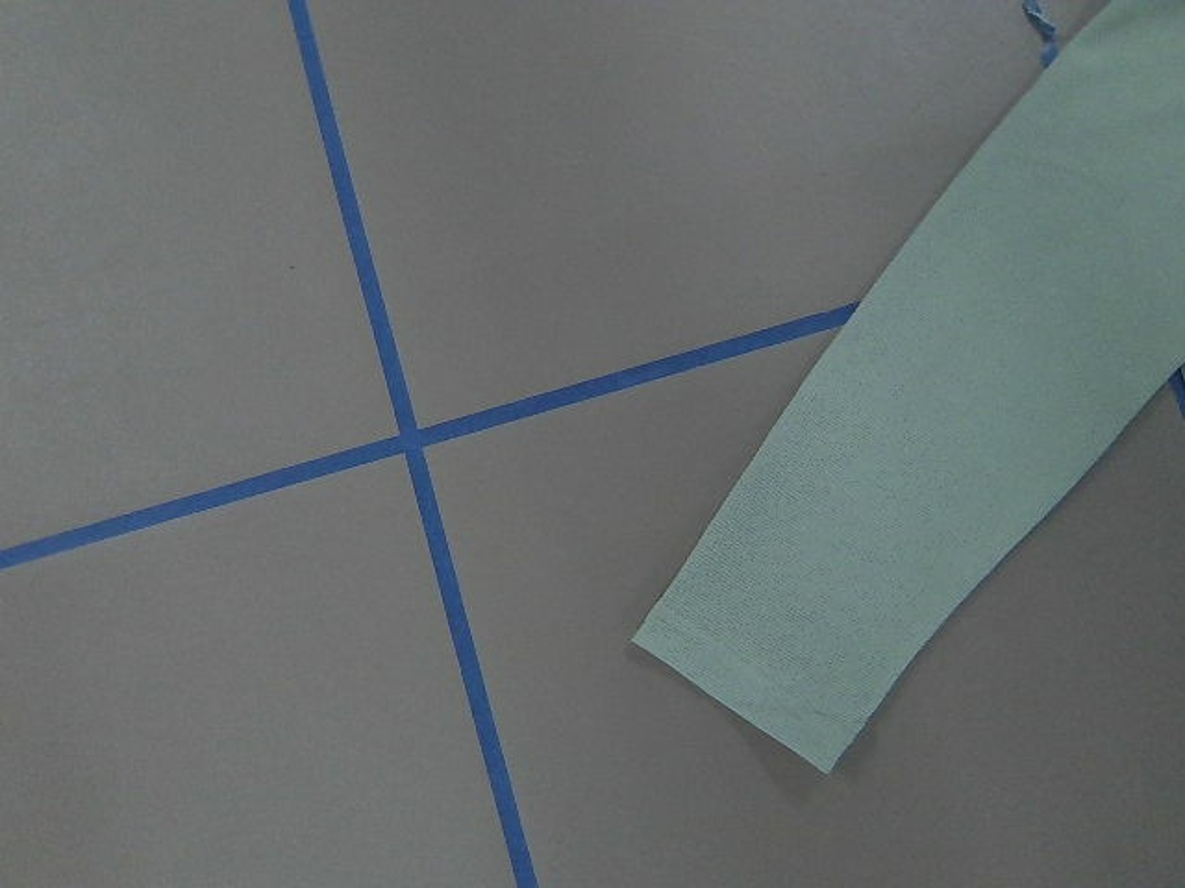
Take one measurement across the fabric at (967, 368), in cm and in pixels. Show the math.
Actual size ≈ 14.2 cm
Opposite edges: (872, 292), (1088, 466)
Size in the image = √((1088 − 872)² + (466 − 292)²) = 277 px
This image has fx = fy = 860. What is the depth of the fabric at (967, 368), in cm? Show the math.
Depth = focal length × actual size / size in the image = 860 × 14.2 / 277 = 44.1 cm
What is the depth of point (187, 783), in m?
0.440
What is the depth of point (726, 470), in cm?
45.2
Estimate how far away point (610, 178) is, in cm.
47.5
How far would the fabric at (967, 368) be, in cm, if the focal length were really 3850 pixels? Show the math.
Depth = focal length × actual size / size in the image = 3850 × 14.2 / 277 = 197.4 cm
